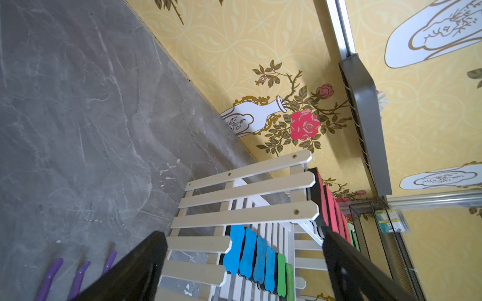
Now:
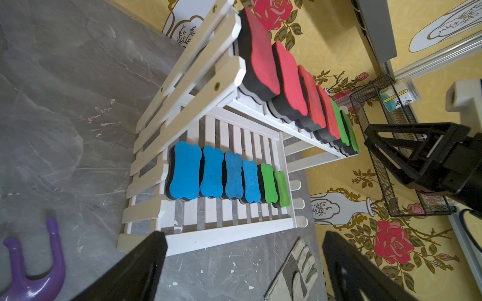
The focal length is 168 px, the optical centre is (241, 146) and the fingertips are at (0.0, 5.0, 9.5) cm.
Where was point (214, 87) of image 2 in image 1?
[293, 211]
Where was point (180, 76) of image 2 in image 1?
[251, 176]
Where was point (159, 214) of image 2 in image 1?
[220, 284]
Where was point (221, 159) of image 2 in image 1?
[255, 241]
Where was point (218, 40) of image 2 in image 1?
[297, 180]
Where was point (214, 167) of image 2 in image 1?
[250, 248]
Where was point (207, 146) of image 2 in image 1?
[248, 228]
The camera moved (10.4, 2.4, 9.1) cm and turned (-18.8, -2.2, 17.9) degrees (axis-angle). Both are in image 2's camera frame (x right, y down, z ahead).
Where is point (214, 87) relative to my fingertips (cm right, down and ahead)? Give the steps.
Match in image 1: (293, 211)
Lens distortion: small
Corrected for the turn = (293, 211) rotated by (18.8, 2.2, -17.9) degrees = (306, 135)
Parallax in x = 306 - 214 = 92 px
Pixels from centre = 306 - 241 = 65 px
Depth = (focal length * move right - pixels from centre * move ahead) / parallax = (168 * 10.4 - 65 * 9.1) / 92 = (1747.2 - 591.5) / 92 = 1155.7 / 92 = 12.6 cm
Right of the camera ~ -2.1 cm
Down from the camera ~ -4.1 cm
Offset = (right, down, depth) - fingertips = (-2.1, -4.1, 12.6) - (0.0, 5.0, 9.5) = (-2.1, -9.1, 3.1) cm
Is that point where the fingertips would close? no
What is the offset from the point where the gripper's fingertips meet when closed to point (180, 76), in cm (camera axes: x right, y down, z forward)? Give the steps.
Match in image 1: (251, 176)
Lens distortion: small
Corrected for the turn = (251, 176) rotated by (18.8, 2.2, -17.9) degrees = (258, 116)
Parallax in x = 258 - 180 = 78 px
Pixels from centre = 258 - 241 = 17 px
Depth = (focal length * move right - pixels from centre * move ahead) / parallax = (168 * 10.4 - 17 * 9.1) / 78 = (1747.2 - 154.7) / 78 = 1592.5 / 78 = 20.4 cm
Right of the camera ~ -7.5 cm
Down from the camera ~ -8.0 cm
Offset = (right, down, depth) - fingertips = (-7.5, -8.0, 20.4) - (0.0, 5.0, 9.5) = (-7.5, -13.0, 10.9) cm
Is that point where the fingertips would close? no
